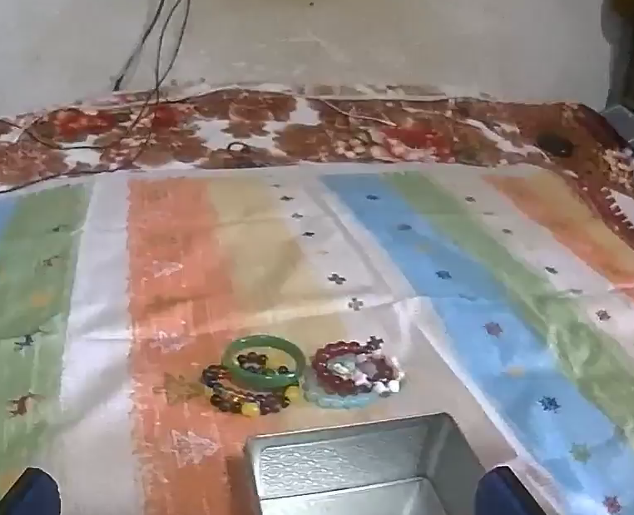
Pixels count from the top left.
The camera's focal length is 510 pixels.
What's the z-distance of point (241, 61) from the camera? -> I'd say 1.087 meters.
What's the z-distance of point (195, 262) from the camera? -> I'd say 0.588 meters.
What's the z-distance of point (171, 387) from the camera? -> I'd say 0.410 meters.
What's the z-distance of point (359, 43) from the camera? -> I'd say 1.132 meters.
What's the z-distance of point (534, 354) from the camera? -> I'd say 0.498 meters.
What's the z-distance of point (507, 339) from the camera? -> I'd say 0.515 meters.
